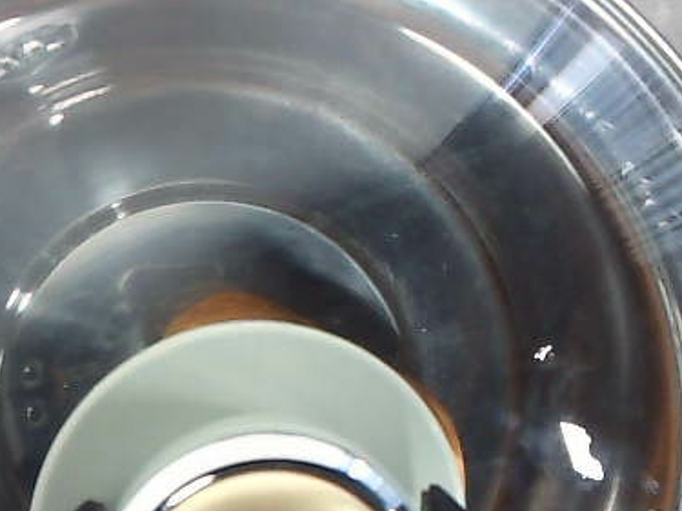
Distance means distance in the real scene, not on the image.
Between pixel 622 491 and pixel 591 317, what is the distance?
45mm

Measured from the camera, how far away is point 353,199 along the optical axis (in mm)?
253

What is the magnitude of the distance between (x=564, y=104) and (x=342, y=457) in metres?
0.10

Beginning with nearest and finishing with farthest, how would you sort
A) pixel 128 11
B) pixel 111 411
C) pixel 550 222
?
pixel 111 411, pixel 128 11, pixel 550 222

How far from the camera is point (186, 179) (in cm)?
24.7

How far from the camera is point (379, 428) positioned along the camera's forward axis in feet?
0.41

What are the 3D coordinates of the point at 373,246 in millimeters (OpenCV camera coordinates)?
(10, -3, 261)

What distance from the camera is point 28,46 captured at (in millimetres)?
172

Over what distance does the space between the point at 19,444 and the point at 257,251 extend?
0.318 ft

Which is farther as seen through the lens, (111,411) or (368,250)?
(368,250)

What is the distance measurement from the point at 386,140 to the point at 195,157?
0.182 feet

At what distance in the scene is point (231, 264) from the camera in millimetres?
259

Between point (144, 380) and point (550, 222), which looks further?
point (550, 222)

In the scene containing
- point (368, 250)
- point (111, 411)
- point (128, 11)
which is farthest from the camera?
point (368, 250)

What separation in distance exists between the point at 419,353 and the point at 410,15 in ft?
0.41

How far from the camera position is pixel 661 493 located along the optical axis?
0.661 feet

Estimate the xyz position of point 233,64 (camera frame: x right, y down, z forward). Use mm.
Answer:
(-26, -47, 205)

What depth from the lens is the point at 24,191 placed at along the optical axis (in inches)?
8.78

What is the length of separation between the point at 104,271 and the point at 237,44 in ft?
0.31

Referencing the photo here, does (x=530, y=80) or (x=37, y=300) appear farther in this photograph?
(x=37, y=300)

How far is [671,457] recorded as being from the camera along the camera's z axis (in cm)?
19.9

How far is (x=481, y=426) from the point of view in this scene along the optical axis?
266mm

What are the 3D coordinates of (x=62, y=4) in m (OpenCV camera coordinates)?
(-0.055, -0.049, 0.164)
